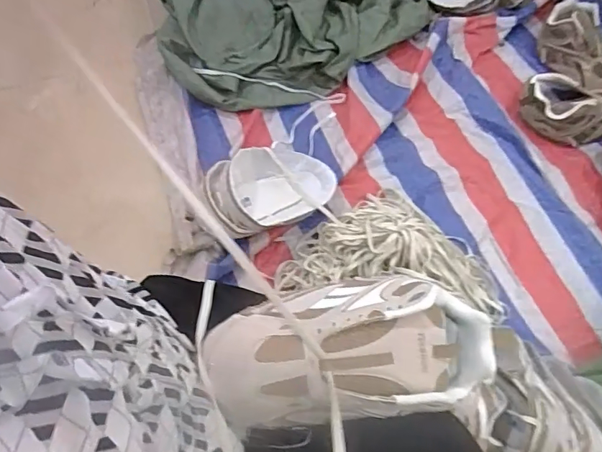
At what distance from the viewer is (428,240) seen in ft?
2.66

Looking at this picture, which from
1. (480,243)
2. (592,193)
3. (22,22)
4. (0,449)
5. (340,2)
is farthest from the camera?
(22,22)

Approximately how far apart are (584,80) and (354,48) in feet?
1.78

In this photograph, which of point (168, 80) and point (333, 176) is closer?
point (333, 176)

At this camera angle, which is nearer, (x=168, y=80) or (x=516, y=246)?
(x=516, y=246)

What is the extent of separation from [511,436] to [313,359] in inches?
19.35

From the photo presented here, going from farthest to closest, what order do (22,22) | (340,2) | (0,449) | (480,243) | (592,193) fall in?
(22,22)
(340,2)
(592,193)
(480,243)
(0,449)

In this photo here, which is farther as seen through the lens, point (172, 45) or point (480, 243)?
point (172, 45)

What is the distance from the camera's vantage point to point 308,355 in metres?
0.42

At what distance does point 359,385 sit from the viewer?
1.373 ft

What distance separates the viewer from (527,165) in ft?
3.37

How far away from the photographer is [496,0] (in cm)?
121.9

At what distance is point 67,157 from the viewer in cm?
115.8

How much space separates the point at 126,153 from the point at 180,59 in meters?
0.26

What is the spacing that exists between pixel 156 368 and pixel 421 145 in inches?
33.67

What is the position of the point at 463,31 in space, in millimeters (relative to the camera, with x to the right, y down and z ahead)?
(407, -489, 1209)

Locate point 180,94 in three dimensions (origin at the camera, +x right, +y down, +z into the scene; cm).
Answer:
(-28.8, -31.3, 111.2)

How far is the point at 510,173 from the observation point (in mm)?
1036

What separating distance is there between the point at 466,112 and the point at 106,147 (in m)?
0.86

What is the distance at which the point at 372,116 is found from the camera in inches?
41.46

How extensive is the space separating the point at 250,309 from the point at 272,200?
0.50 metres

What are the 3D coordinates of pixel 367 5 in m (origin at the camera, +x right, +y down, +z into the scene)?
(0.162, -0.538, 1.163)

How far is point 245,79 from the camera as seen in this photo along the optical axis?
1.10 meters
